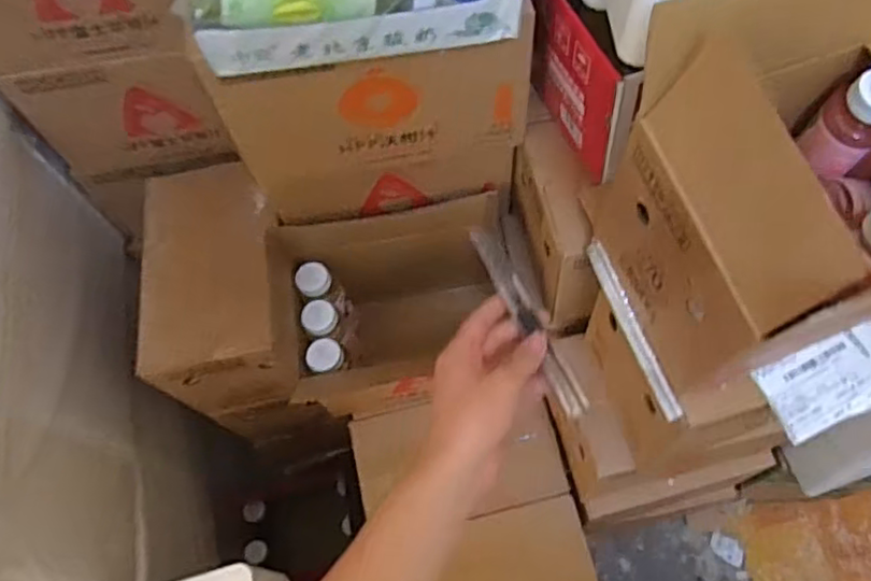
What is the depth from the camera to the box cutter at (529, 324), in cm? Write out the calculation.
Opposite edges: (480, 228), (580, 417)
True span across the view ≈ 16.8 cm
Apparent span = √((580 − 480)² + (417 − 228)²) = 214 px
Focal length ≈ 680 px
Distance = focal length × true span / apparent span = 680 × 16.8 / 214 = 53.4 cm
